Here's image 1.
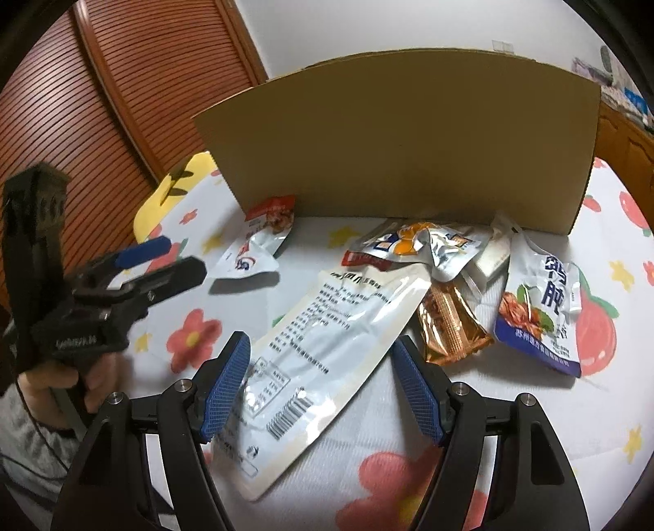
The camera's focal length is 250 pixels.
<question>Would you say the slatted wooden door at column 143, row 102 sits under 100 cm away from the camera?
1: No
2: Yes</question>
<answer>2</answer>
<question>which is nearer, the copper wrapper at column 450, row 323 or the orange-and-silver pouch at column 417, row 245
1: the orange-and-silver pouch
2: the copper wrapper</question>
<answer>2</answer>
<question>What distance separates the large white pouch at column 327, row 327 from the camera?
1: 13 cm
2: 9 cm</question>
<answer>1</answer>
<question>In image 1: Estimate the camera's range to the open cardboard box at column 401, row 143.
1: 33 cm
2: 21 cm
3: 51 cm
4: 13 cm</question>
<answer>4</answer>
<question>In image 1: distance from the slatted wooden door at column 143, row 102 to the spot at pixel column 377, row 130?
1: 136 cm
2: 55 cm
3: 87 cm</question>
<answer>3</answer>
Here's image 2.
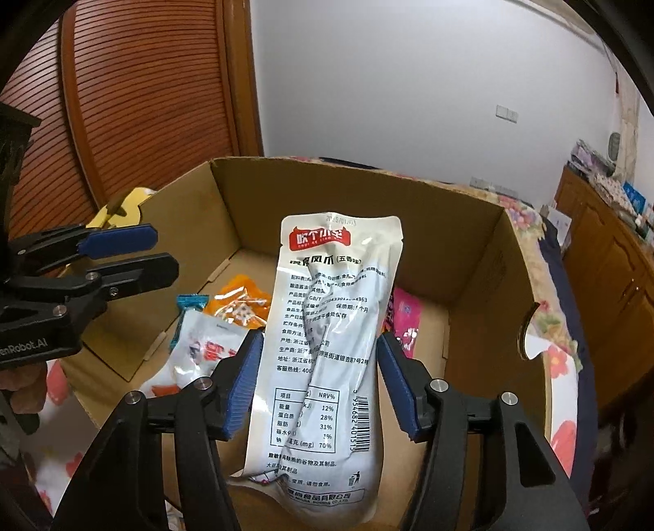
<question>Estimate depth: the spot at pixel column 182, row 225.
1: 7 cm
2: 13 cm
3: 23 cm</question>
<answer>3</answer>
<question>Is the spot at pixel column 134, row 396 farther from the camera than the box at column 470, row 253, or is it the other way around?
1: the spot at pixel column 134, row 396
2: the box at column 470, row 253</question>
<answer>2</answer>
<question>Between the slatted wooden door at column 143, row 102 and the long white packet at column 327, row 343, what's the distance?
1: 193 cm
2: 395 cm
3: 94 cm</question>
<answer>3</answer>
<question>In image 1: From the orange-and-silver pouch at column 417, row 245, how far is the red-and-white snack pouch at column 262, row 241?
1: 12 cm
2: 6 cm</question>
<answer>1</answer>
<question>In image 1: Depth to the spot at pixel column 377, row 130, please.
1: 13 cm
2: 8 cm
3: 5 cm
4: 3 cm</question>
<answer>1</answer>
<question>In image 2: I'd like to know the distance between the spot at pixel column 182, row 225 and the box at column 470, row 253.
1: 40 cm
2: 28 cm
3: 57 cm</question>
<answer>2</answer>
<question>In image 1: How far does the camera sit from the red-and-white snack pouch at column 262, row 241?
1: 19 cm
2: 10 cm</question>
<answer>1</answer>
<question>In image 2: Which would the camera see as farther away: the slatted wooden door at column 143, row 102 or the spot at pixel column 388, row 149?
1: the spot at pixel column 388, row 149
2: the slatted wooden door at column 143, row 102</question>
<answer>1</answer>
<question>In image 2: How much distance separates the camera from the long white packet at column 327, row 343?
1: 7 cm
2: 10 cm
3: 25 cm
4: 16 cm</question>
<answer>2</answer>
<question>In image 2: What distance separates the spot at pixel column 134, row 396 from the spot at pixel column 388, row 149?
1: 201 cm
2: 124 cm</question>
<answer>1</answer>
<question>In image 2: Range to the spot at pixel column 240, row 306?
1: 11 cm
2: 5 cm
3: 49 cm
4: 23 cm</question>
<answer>4</answer>
